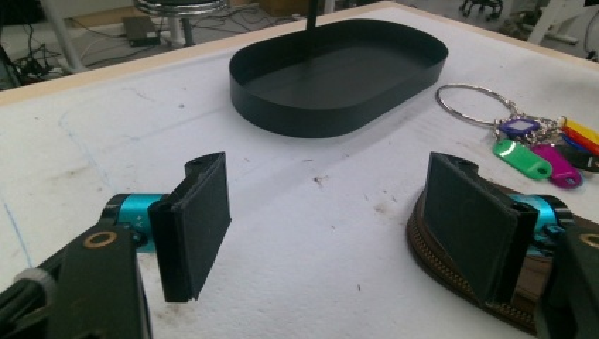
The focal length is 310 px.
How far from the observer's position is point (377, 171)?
24.7 centimetres

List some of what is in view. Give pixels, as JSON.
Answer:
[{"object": "pouch", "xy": [452, 276]}]

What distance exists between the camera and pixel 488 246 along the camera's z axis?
0.256 ft

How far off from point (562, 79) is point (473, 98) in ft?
0.567

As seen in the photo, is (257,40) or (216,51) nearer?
(216,51)

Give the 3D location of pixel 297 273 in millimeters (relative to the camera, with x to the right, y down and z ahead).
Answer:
(-1, 60, 177)

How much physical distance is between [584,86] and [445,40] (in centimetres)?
19.5

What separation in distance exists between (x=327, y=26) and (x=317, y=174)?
0.846 ft

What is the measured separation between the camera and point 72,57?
144.5 centimetres

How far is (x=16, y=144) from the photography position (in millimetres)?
239

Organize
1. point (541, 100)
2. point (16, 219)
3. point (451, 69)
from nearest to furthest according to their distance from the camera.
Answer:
1. point (16, 219)
2. point (541, 100)
3. point (451, 69)

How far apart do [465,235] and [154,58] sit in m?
0.391

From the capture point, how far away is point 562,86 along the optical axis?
0.396 m

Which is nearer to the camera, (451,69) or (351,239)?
(351,239)

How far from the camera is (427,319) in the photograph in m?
0.163

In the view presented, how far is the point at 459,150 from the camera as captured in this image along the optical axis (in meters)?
0.276

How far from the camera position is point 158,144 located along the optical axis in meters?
0.251

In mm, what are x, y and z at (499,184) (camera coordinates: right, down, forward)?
(162, 12, 247)
